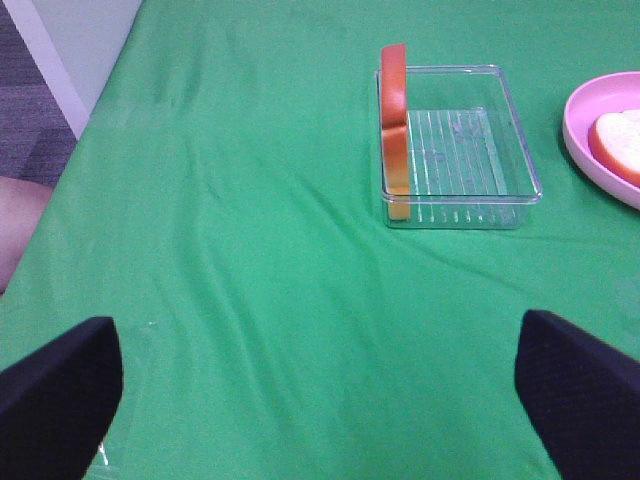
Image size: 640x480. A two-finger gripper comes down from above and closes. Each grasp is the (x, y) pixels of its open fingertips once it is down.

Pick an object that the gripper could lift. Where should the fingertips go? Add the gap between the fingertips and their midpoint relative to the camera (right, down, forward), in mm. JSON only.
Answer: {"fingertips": [[483, 154], [535, 138]], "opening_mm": 60, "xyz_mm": [190, -71, 492]}

